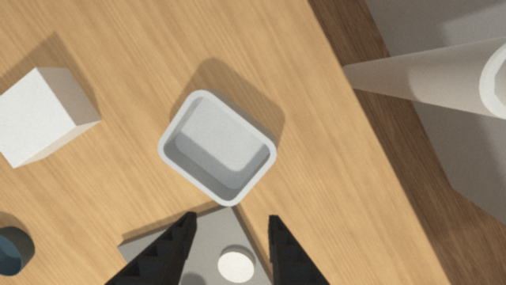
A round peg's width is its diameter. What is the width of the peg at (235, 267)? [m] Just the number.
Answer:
0.055
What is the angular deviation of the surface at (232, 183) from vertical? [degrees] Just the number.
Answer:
90
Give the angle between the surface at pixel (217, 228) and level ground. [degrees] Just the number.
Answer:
0
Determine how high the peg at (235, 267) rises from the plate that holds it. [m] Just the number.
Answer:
0.009
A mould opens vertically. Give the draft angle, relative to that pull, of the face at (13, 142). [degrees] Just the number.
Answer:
90
